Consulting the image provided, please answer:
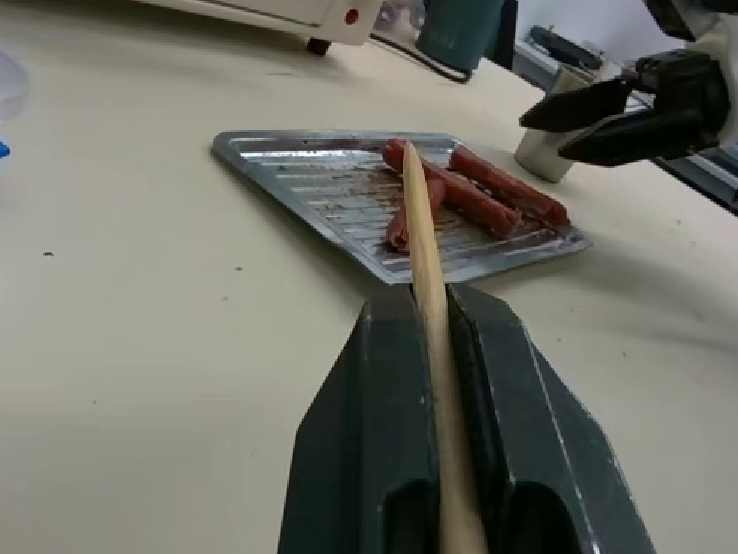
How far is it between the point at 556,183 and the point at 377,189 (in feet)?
0.787

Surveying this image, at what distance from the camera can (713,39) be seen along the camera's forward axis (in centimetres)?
34.4

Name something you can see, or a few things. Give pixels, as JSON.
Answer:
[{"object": "steel cup", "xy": [548, 157]}]

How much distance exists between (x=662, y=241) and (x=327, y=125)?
309 millimetres

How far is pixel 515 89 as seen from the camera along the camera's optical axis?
0.756 meters

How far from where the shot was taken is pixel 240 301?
209mm

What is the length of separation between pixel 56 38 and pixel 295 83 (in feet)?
0.501

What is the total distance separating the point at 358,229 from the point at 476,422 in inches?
8.28

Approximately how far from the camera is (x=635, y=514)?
0.060 m

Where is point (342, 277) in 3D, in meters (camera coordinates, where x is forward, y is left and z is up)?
(0.244, 0.012, 0.000)

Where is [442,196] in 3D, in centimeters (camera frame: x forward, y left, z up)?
(33.5, -4.0, 4.5)

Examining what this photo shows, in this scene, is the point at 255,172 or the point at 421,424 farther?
the point at 255,172

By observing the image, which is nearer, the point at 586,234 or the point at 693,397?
the point at 693,397

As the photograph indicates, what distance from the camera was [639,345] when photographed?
1.041 feet

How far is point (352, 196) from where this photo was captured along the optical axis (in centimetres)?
29.8

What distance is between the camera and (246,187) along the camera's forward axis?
10.63 inches

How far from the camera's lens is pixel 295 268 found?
23.6 centimetres

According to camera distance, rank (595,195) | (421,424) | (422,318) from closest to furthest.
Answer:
(421,424) → (422,318) → (595,195)
